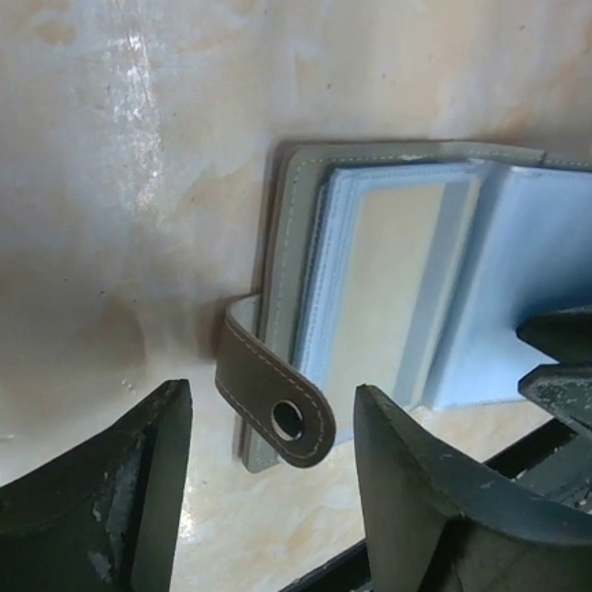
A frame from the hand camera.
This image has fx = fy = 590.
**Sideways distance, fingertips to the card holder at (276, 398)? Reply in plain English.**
0.2cm to the right to line up with the card holder at (276, 398).

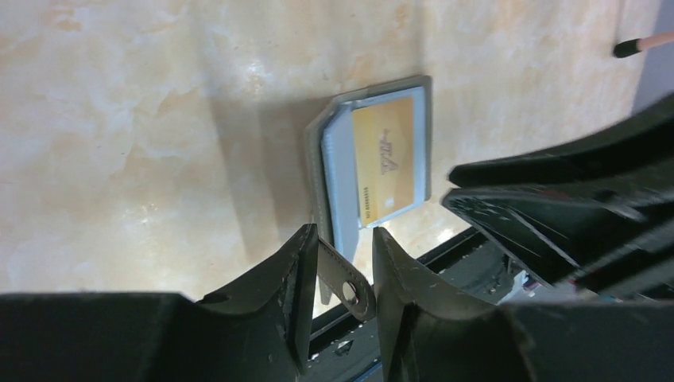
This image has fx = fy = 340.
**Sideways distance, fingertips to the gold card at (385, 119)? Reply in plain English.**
2.9cm to the right to line up with the gold card at (385, 119).

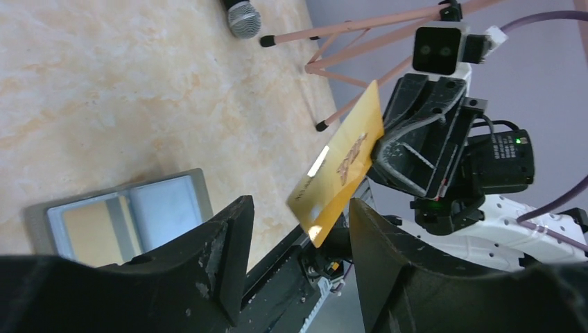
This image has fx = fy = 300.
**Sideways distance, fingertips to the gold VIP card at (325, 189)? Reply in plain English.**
1.4cm to the right to line up with the gold VIP card at (325, 189).

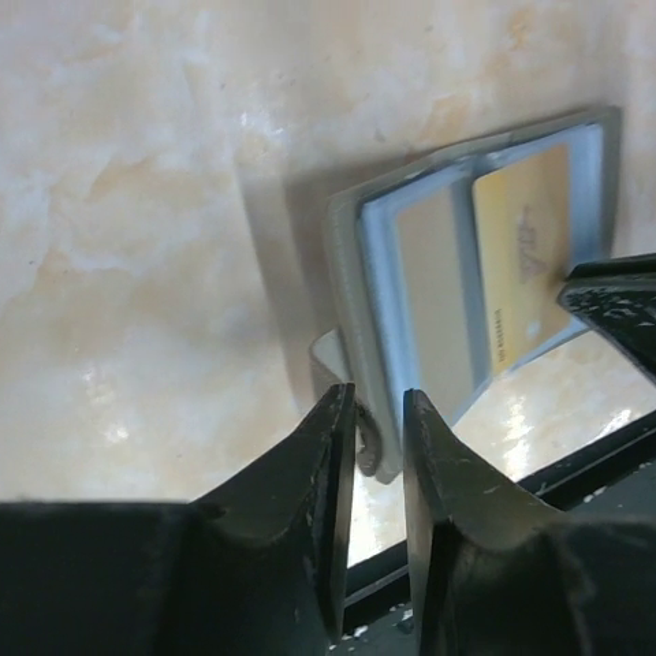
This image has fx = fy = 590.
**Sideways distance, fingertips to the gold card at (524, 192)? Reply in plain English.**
5.8cm to the right to line up with the gold card at (524, 192).

